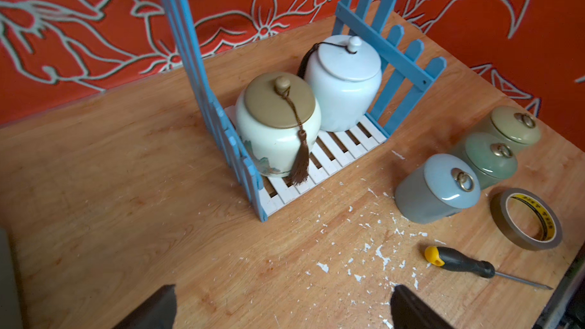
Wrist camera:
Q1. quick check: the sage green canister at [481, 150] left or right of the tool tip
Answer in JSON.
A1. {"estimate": "right"}

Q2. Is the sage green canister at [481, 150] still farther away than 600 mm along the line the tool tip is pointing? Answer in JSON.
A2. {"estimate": false}

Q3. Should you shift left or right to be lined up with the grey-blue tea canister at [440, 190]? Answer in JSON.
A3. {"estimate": "right"}

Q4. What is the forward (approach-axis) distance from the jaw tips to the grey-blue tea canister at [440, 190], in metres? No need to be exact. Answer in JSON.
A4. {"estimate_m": 0.19}

